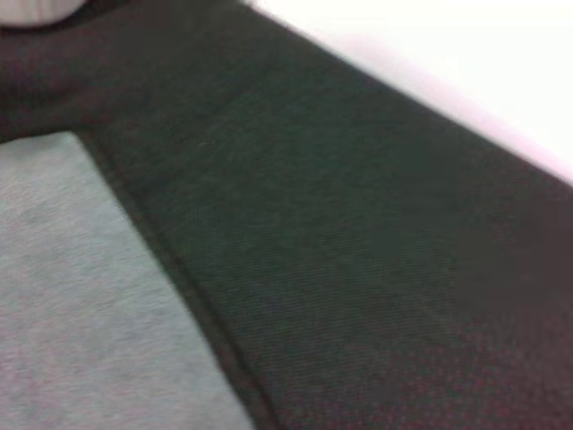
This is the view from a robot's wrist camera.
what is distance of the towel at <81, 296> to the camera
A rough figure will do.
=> 292 mm
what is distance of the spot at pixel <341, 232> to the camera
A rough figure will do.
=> 334 mm
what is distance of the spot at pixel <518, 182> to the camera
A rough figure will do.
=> 376 mm
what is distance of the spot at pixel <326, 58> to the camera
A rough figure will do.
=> 464 mm
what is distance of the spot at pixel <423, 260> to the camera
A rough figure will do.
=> 325 mm
